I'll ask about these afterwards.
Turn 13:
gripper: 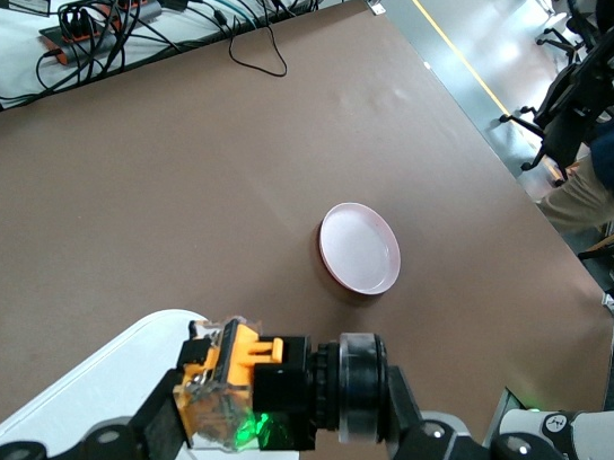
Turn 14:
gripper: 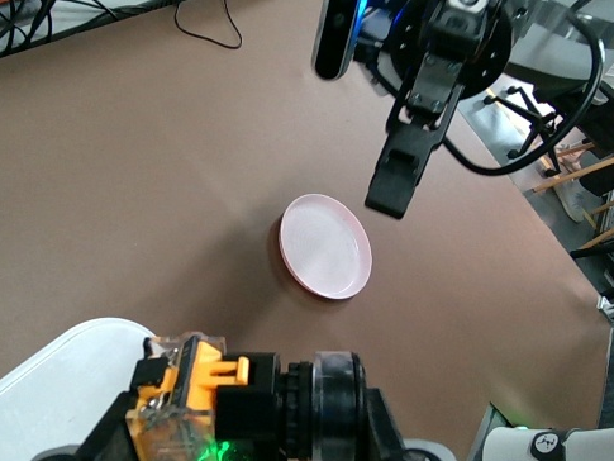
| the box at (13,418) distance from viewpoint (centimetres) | 37.4 |
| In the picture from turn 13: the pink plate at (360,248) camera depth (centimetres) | 85.0 |
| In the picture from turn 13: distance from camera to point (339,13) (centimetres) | 115.5 |
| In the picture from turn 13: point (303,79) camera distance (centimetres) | 97.4 |
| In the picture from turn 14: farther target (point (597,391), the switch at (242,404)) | point (597,391) |
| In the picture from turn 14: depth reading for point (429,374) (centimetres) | 87.3 |
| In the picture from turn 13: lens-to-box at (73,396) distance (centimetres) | 39.9 |
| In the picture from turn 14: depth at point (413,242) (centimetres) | 98.7 |
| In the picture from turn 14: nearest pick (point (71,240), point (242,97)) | point (71,240) |
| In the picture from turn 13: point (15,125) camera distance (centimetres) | 61.4 |
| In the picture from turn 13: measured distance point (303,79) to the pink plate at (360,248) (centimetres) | 41.0 |
